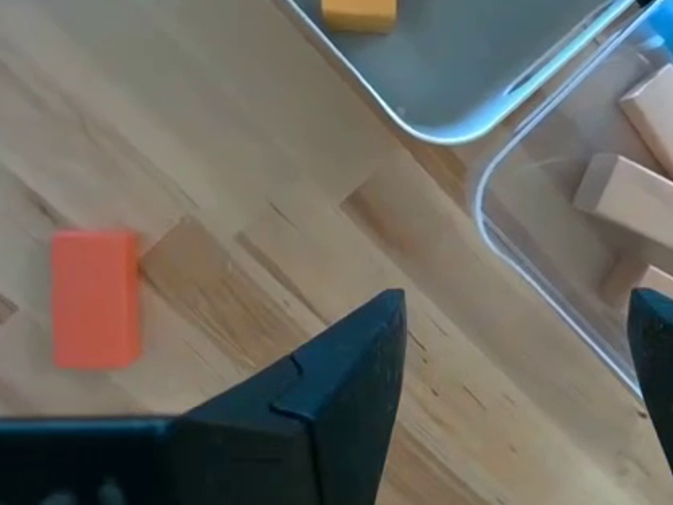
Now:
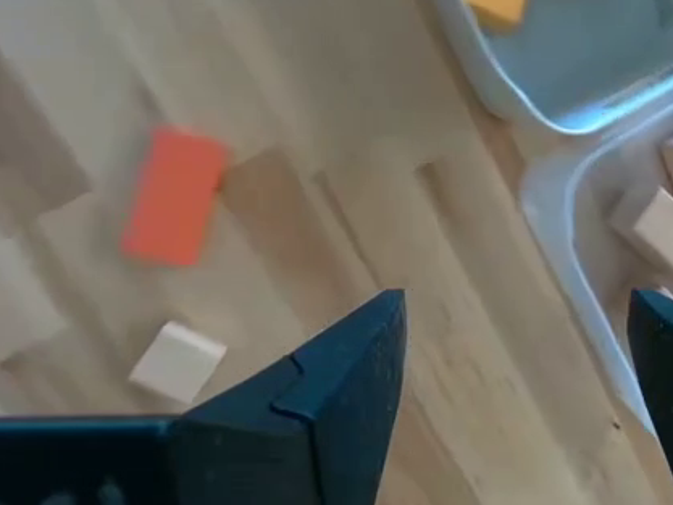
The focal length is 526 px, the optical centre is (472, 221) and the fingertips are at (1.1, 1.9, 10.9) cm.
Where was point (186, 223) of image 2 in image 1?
[110, 323]
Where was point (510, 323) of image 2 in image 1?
[493, 337]
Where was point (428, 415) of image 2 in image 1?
[428, 448]
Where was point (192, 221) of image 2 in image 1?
[116, 319]
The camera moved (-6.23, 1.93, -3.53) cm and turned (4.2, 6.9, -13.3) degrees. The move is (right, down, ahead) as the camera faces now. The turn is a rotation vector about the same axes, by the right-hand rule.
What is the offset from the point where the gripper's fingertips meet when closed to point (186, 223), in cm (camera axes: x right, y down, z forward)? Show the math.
Match in image 1: (110, 323)
Lens distortion: small
Corrected for the turn = (110, 323) rotated by (-4.2, -6.9, 13.3) degrees = (-18, 271)
Disparity in x = -18 - 186 = -204 px
Pixels from centre = -18 - 472 = -490 px
Depth = (focal length * move right - pixels from centre * move ahead) / disparity = (526 * (-6.23) - (-490) * (-3.53)) / (-204) = (-3276.98 - 1729.7) / (-204) = -5006.68 / (-204) = 24.5 cm
Right of the camera = (x - centre x) * depth / focal length = (186 - 472) * 24.5 / 526 = -13.3 cm
Down from the camera = (y - centre y) * depth / focal length = (223 - 221) * 24.5 / 526 = 0.1 cm
From the fingertips = (right, down, depth) - fingertips = (-13.3, 0.1, 24.5) - (1.1, 1.9, 10.9) = (-14.4, -1.8, 13.6) cm
Would the fingertips close on that exact spot? no
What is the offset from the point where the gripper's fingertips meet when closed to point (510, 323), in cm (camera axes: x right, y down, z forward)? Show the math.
Match in image 1: (493, 337)
Lens distortion: small
Corrected for the turn = (493, 337) rotated by (-4.2, -6.9, 13.3) degrees = (397, 373)
Disparity in x = 397 - 510 = -113 px
Pixels from centre = 397 - 472 = -75 px
Depth = (focal length * move right - pixels from centre * move ahead) / disparity = (526 * (-6.23) - (-75) * (-3.53)) / (-113) = (-3276.98 - 264.75) / (-113) = -3541.73 / (-113) = 31.3 cm
Right of the camera = (x - centre x) * depth / focal length = (510 - 472) * 31.3 / 526 = 2.3 cm
Down from the camera = (y - centre y) * depth / focal length = (323 - 221) * 31.3 / 526 = 6.1 cm
From the fingertips = (right, down, depth) - fingertips = (2.3, 6.1, 31.3) - (1.1, 1.9, 10.9) = (1.2, 4.2, 20.4) cm
Would the fingertips close on that exact spot? no
